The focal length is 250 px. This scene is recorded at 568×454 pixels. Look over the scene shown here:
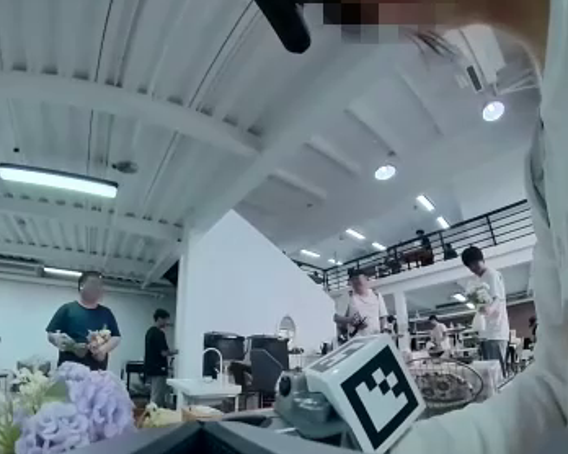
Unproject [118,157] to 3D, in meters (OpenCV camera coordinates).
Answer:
(-1.549, -0.785, 2.119)

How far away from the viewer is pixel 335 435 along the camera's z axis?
0.131 metres

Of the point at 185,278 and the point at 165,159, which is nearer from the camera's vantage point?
the point at 165,159

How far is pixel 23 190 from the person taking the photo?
1991 millimetres

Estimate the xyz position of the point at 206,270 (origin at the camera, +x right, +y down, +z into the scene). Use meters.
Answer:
(-1.122, 0.615, 3.488)

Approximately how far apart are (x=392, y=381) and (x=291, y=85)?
208.6 centimetres

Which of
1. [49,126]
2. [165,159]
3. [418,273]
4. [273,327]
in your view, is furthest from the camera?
[418,273]

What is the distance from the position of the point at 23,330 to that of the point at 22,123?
13.408 ft

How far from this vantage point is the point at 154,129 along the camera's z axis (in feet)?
6.524

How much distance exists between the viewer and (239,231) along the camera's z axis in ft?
15.460

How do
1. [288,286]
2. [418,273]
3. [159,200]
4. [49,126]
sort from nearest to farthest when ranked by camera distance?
[49,126], [159,200], [288,286], [418,273]

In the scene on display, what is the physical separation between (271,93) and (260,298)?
336.3 cm

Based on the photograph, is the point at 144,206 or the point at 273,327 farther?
the point at 273,327

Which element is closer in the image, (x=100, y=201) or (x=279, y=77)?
(x=279, y=77)

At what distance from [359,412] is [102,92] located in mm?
2135

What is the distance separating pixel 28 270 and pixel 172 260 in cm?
308.1

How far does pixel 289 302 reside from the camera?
16.371 ft

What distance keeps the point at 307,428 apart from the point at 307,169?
777.0 centimetres

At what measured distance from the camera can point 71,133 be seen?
1.684m

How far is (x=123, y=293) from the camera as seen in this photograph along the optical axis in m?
4.303

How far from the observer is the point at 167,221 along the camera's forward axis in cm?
331.2

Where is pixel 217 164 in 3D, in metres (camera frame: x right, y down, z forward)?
(-0.643, -0.664, 2.537)

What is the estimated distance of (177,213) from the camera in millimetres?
3185
